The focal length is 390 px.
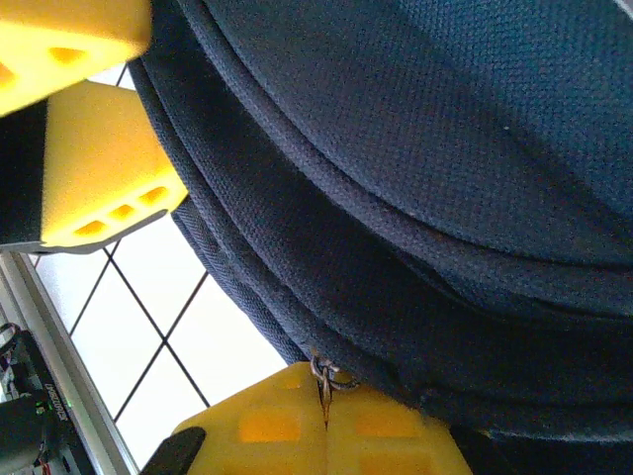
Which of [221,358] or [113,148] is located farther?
[221,358]

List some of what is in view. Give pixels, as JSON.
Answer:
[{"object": "bag", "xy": [415, 198]}]

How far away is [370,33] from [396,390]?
0.223 ft

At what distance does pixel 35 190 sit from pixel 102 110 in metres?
0.03

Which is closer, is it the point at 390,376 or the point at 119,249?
the point at 390,376

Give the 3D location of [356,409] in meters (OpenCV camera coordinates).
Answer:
(0.007, 0.030, 0.069)

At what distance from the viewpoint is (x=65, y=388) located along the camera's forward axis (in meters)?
0.37

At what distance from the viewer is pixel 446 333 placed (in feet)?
0.24

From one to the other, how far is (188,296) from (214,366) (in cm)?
5.5

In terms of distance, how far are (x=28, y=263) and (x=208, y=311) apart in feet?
0.93

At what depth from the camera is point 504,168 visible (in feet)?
0.21

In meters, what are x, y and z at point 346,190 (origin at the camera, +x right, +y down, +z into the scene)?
(0.005, -0.009, 0.069)

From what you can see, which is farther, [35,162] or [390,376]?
[35,162]

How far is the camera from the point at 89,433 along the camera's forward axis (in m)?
0.35

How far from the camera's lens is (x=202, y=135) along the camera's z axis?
0.09m

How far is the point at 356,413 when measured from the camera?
2.68 inches

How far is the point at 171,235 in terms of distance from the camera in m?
0.30

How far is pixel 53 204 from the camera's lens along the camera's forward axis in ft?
0.39
